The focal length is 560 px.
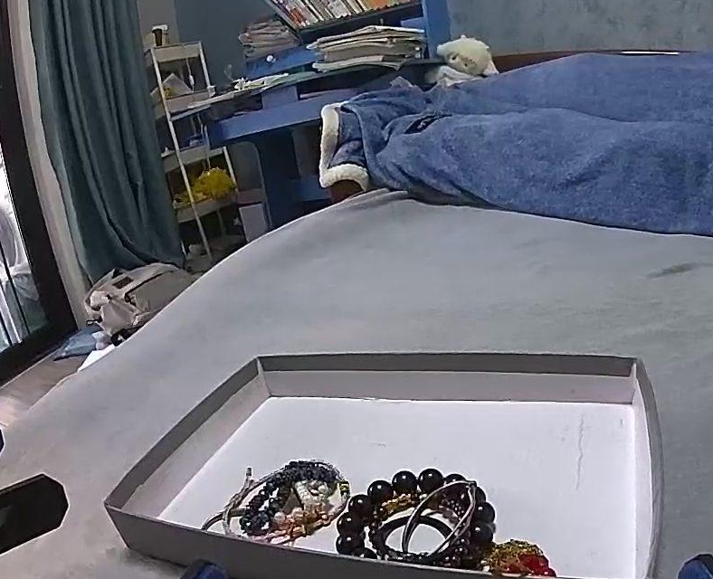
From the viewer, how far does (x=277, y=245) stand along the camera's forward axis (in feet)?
2.851

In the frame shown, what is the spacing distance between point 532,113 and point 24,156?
1.867 meters

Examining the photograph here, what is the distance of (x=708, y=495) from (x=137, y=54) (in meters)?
2.364

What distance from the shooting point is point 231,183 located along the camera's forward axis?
7.852 feet

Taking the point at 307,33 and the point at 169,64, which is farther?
the point at 169,64

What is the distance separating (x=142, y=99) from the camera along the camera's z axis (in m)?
2.070

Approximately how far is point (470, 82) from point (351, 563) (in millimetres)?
1385

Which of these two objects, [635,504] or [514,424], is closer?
[635,504]

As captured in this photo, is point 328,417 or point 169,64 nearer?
point 328,417

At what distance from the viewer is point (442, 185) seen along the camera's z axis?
3.544 ft

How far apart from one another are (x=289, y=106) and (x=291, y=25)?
41.3 cm

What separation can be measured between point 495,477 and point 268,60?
1975 millimetres

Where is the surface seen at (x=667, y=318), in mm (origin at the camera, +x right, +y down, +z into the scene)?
(288, 18, 463)

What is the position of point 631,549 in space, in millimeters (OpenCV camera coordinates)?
(129, 120, 219)

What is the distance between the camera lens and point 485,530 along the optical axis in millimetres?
240

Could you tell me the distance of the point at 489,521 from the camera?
253 mm

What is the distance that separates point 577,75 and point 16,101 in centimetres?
195.5

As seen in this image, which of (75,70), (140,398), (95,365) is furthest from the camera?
(75,70)

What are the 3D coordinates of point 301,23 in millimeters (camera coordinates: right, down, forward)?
(-221, -947, 1811)

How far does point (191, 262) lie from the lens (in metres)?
2.279

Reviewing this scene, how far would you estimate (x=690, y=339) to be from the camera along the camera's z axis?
1.370 feet

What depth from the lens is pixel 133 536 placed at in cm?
28.2

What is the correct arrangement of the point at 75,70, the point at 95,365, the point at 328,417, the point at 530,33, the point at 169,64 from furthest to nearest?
the point at 169,64 > the point at 75,70 > the point at 530,33 > the point at 95,365 > the point at 328,417
